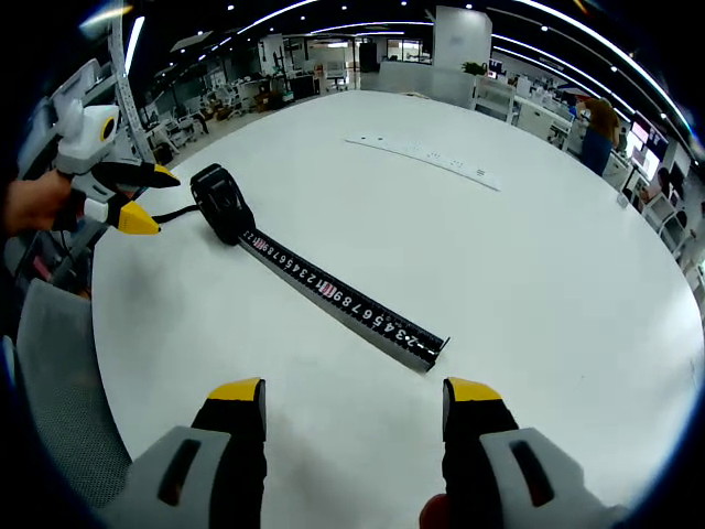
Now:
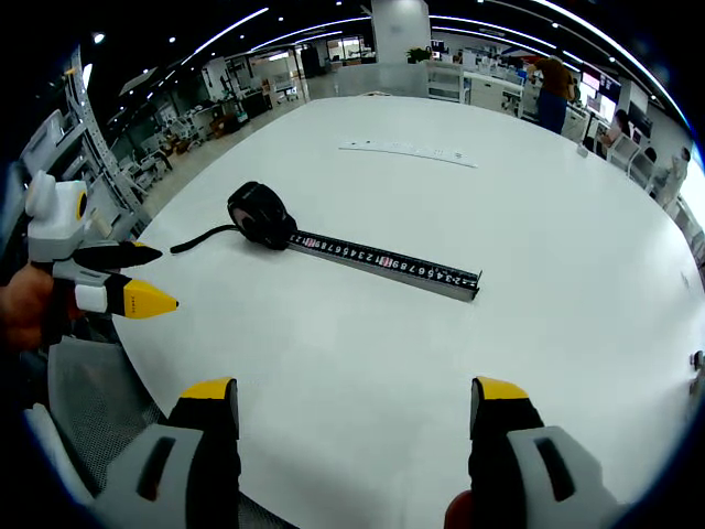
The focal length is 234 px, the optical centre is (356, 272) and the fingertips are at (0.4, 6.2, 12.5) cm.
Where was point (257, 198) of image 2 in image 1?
[210, 183]
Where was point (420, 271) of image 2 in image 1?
[365, 314]
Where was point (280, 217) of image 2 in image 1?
[232, 208]
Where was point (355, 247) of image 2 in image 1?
[299, 261]
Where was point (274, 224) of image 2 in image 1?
[224, 214]
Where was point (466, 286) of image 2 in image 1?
[421, 353]
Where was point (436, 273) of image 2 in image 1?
[386, 323]
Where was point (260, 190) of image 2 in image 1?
[218, 174]
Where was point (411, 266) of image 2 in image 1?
[356, 304]
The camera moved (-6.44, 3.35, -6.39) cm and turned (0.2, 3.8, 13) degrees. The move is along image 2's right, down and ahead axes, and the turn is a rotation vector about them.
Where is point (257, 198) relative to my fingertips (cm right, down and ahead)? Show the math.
Same point in image 1: (210, 183)
Lens distortion: too large to triangulate
Estimated depth ≈ 25.4 cm
Right of the camera ≈ -12.0 cm
Down from the camera ≈ -8.8 cm
Offset = (right, down, depth) - fingertips = (-12.0, -8.8, 25.4) - (0.4, 6.2, 12.5) = (-12.4, -15.0, 12.9) cm
Between the fingers? no
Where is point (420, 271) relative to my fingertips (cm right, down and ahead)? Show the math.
Same point in image 1: (365, 314)
Lens distortion: small
Without the rotation = (365, 314) rotated by (-0.2, -3.8, -13) degrees = (359, 313)
Shift in x = 359 - 420 = -61 px
Pixels from centre = 359 - 356 = 3 px
Depth = (focal length · move right - pixels from centre · move ahead) / shift = (234 · (-6.44) - 3 · (-6.39)) / (-61) = (-1506.96 - (-19.17)) / (-61) = -1487.79 / (-61) = 24.4 cm
Right of the camera ≈ 6.8 cm
Down from the camera ≈ 0.0 cm
Offset = (right, down, depth) - fingertips = (6.8, 0.0, 24.4) - (0.4, 6.2, 12.5) = (6.4, -6.2, 11.9) cm
Between the fingers? no
